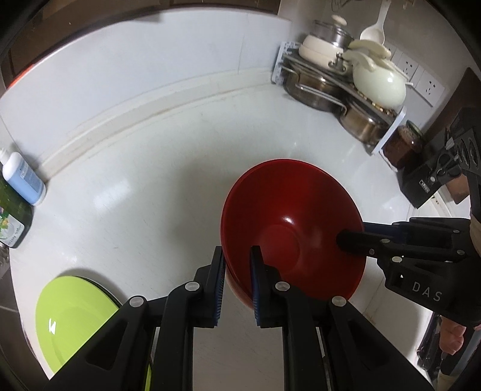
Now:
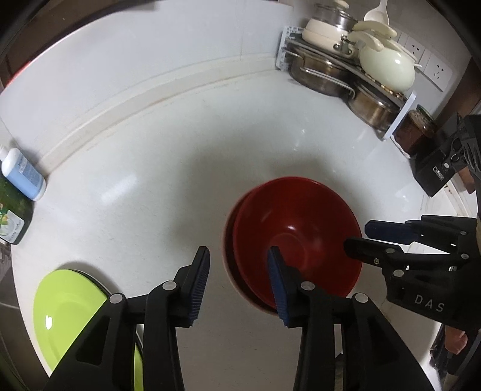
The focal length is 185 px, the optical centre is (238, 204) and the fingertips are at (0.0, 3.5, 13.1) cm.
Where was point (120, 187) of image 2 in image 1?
[121, 196]
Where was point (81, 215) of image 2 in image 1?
[82, 222]
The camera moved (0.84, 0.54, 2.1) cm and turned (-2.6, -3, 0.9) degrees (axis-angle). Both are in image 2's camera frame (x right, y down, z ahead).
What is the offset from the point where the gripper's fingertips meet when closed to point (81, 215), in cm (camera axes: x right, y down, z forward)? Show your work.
Match in image 1: (82, 222)
Lens distortion: too large to triangulate
Depth ≈ 21.4 cm
Right of the camera ≈ -25.0 cm
Down from the camera ≈ 1.7 cm
Offset = (right, down, depth) − fingertips = (-25.0, 1.7, 21.4) − (0.0, 3.5, 13.1) = (-25.0, -1.8, 8.3) cm
Between the fingers? no
